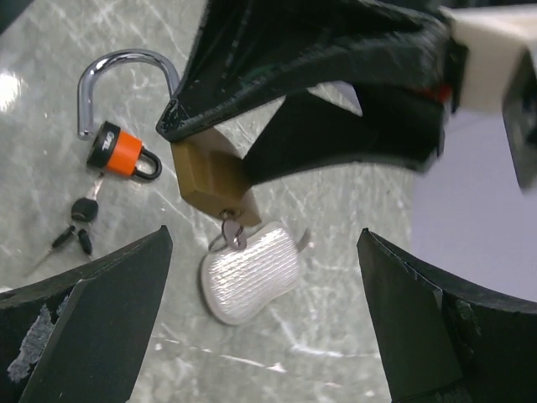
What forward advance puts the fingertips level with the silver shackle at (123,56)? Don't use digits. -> Nine centimetres
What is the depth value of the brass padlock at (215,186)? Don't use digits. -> Sixteen centimetres
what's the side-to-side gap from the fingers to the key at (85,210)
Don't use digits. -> Left by eighteen centimetres
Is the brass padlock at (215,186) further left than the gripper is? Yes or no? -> Yes
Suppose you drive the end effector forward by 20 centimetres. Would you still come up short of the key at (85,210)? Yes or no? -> No
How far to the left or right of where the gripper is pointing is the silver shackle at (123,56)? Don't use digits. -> Left by eight centimetres
